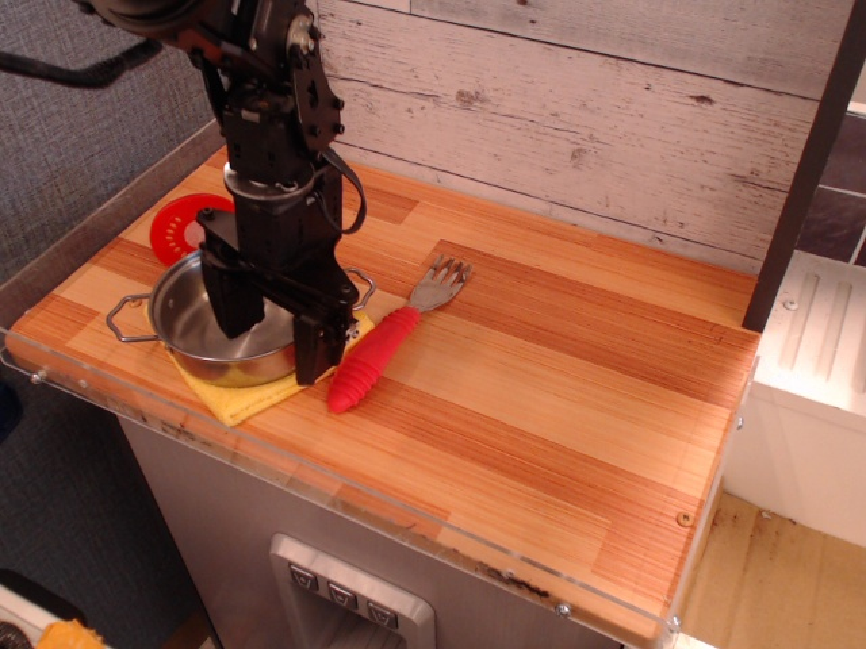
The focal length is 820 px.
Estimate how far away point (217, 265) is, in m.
0.41
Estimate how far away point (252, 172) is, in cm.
35.5
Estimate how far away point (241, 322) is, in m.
0.45
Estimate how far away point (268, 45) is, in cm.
29.7
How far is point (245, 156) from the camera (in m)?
0.35
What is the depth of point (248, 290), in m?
0.44
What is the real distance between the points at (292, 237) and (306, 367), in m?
0.07
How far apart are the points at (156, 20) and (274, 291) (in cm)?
17.3
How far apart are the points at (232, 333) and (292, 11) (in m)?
0.19
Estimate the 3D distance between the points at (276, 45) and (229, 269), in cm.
14.5
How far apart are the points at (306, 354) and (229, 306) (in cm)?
5.9
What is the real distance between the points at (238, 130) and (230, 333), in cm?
13.4
